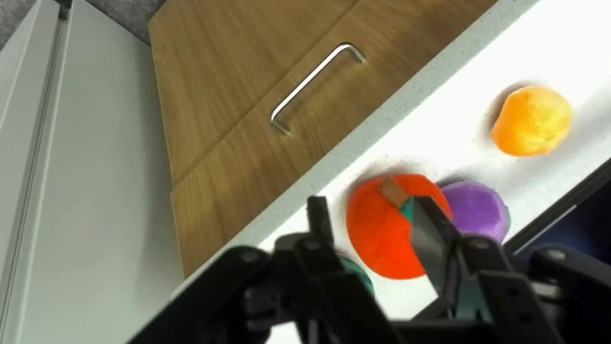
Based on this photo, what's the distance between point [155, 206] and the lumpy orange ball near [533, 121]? 50.4 cm
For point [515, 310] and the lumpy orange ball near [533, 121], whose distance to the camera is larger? the lumpy orange ball near [533, 121]
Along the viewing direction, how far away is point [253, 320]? 11.8 cm
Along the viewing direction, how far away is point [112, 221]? 54.3 cm
